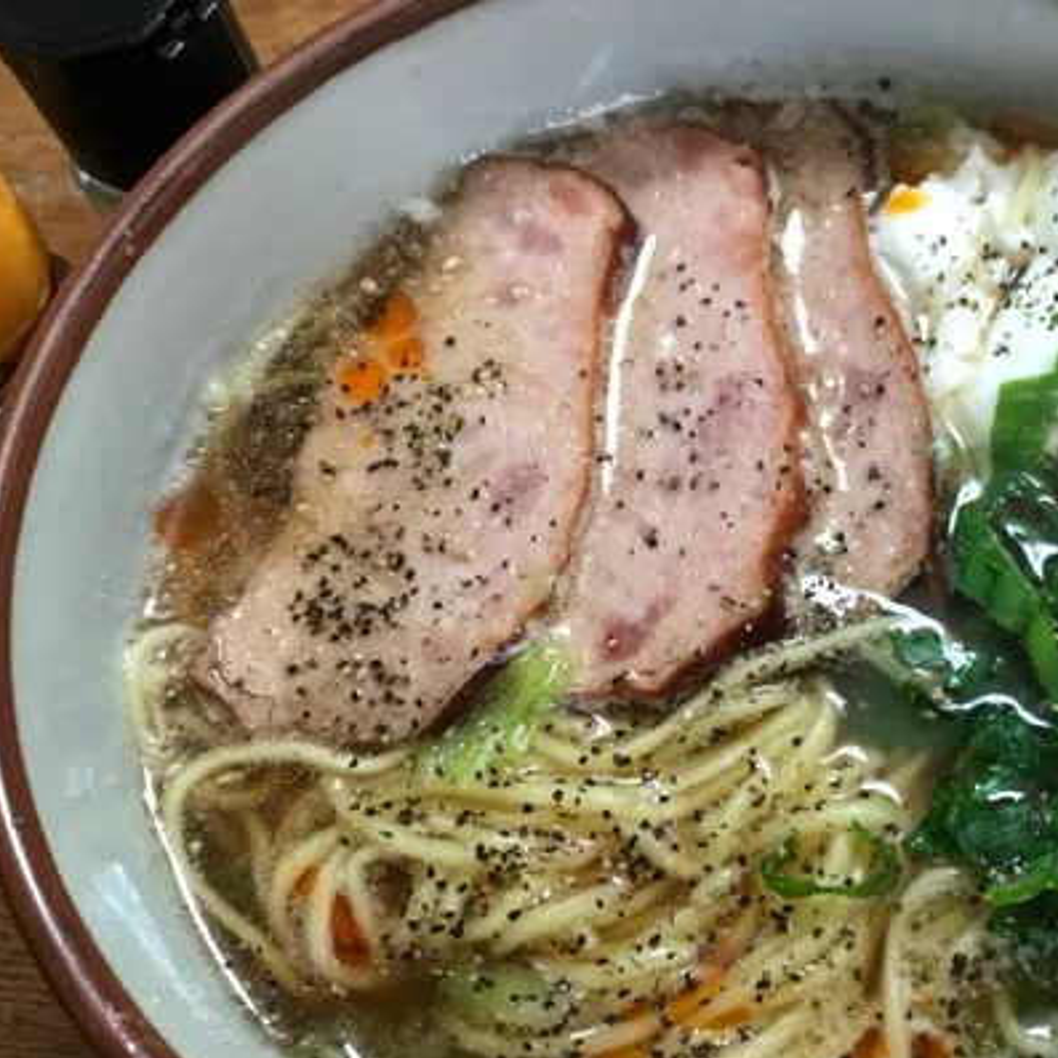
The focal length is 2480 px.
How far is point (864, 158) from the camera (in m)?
0.31
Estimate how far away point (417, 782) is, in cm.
27.8
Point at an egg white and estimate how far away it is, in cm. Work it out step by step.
Position in the image: (1014, 281)
Edge pixels: (984, 457), (1022, 150)
Size in the image = √((1022 − 984)² + (457 − 150)²) = 309 px
Physical size ≈ 3.7 cm
Distance = focal length × physical size ÷ size in the image = 2480 × 3.7 ÷ 309 = 29.7 cm
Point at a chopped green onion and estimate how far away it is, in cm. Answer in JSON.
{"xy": [1035, 406], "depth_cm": 29.0}
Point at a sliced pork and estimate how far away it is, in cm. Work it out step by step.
Position in the image: (433, 470)
Edge pixels: (310, 736), (576, 171)
Size in the image = √((576 − 310)² + (736 − 171)²) = 624 px
Physical size ≈ 7.4 cm
Distance = focal length × physical size ÷ size in the image = 2480 × 7.4 ÷ 624 = 29.4 cm
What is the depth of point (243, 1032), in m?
0.27
